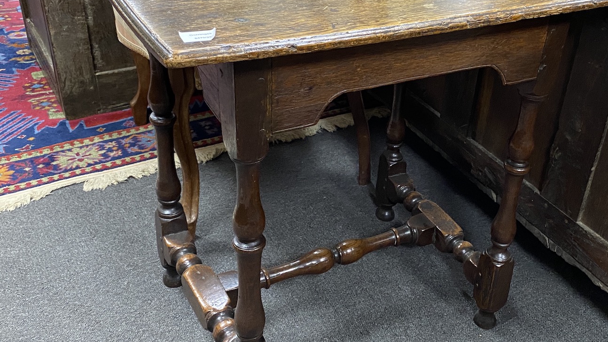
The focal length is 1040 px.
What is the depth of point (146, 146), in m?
2.76
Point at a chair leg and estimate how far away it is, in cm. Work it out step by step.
Position in the image: (185, 144)
Opposite edges: (179, 69), (193, 235)
Apparent span = √((193 - 179)² + (235 - 69)²) = 167 px
True span ≈ 36.6 cm
Depth = focal length × true span / apparent span = 1040 × 36.6 / 167 = 227.9 cm
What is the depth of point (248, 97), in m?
1.60
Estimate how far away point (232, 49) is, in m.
1.51
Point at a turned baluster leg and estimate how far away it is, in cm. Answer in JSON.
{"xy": [247, 228], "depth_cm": 173.5}
